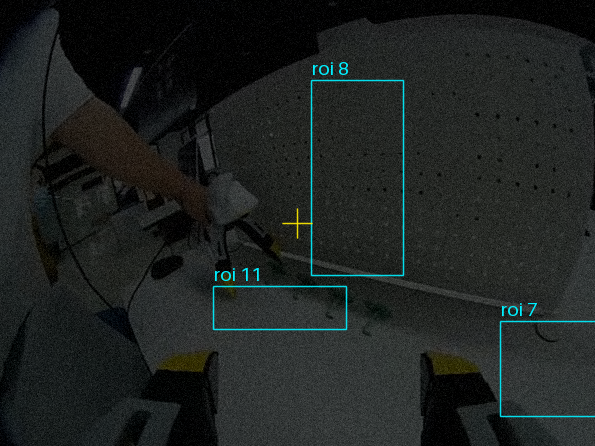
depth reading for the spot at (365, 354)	23.1 cm
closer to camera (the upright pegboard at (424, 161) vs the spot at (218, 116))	the upright pegboard at (424, 161)
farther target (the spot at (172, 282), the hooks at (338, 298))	the spot at (172, 282)
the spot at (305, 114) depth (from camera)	35.0 cm
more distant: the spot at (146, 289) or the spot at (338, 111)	the spot at (146, 289)
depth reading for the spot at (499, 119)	17.1 cm
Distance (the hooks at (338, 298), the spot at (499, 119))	33.2 cm
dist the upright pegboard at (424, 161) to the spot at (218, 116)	46.0 cm
